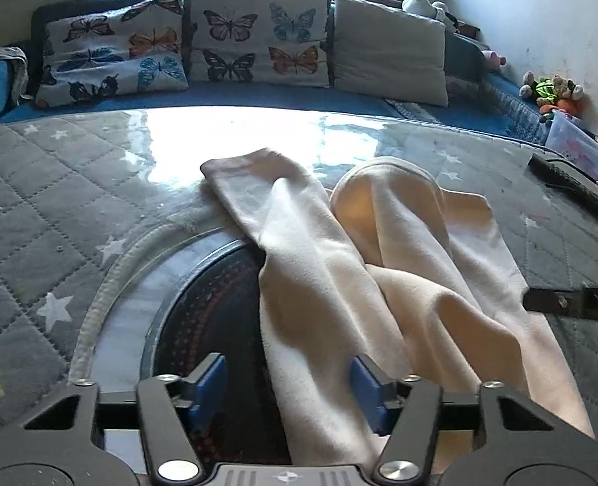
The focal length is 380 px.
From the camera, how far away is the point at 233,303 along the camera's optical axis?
21.5cm

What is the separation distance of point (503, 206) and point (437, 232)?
0.601 feet

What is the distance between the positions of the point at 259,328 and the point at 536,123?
1.798 meters

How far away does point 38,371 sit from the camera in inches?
6.28

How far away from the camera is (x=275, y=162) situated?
30.1 centimetres

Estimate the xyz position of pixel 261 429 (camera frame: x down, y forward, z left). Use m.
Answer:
(0.084, 0.157, 0.017)

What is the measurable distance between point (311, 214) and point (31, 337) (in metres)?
0.189

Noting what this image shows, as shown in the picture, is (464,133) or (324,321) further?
(464,133)

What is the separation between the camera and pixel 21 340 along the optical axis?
0.170 m

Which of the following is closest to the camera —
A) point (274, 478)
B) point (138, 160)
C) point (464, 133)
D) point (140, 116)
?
point (274, 478)

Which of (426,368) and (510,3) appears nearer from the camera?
(426,368)

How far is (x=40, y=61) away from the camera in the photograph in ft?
3.845

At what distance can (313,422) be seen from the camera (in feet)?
0.456

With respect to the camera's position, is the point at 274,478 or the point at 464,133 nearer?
the point at 274,478

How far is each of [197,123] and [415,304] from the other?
0.321m

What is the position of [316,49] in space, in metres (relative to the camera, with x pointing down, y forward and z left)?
(-0.855, 1.513, -0.082)

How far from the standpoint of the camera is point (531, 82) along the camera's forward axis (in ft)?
5.135

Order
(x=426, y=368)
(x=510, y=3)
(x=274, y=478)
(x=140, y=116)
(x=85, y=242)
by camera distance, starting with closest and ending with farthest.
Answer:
(x=274, y=478)
(x=426, y=368)
(x=85, y=242)
(x=140, y=116)
(x=510, y=3)

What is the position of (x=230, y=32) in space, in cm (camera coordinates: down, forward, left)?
(-87.7, 138.3, 27.7)

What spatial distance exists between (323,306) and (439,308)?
0.180ft

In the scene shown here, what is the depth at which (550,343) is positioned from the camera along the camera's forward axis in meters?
0.202

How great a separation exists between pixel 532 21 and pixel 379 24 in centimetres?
95.1

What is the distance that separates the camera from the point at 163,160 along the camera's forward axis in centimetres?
32.6
